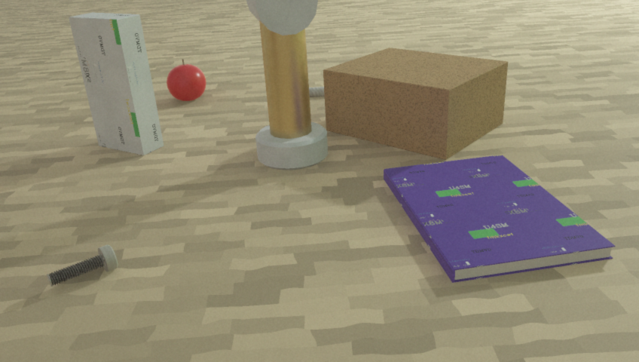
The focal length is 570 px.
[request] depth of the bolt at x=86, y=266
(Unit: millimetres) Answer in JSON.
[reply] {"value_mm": 488}
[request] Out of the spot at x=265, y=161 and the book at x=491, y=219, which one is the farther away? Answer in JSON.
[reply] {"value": "spot at x=265, y=161"}
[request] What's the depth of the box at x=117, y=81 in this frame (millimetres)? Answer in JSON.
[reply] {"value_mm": 723}
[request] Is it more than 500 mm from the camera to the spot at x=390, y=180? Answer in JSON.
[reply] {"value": true}
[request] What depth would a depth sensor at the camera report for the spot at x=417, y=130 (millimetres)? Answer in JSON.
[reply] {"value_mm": 699}
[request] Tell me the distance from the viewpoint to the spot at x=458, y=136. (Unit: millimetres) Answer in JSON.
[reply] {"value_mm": 696}
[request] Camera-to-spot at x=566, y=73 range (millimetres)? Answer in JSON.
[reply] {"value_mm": 1004}
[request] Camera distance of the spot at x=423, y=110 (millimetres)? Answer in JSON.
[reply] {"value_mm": 683}
